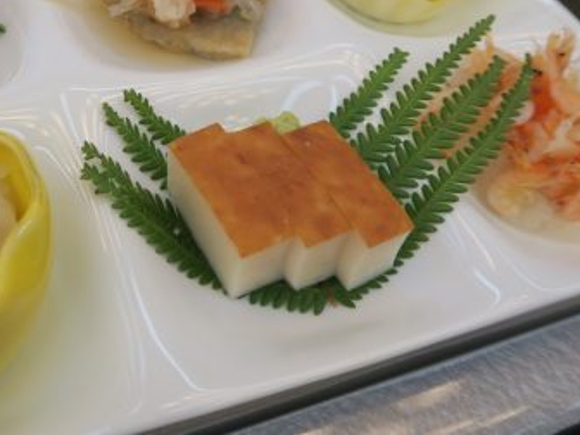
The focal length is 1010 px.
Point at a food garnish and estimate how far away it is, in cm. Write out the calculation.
Position in the image: (389, 145)
Endpoints: (119, 214), (513, 121)
Size in pixels = √((513 - 119)² + (214 - 121)²) = 405 px
Actual size ≈ 9.1 cm
Distance = focal length × actual size / size in pixels = 1010 × 9.1 / 405 = 22.7 cm
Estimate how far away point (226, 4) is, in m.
0.271
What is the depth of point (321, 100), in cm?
25.0
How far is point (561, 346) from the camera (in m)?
0.226
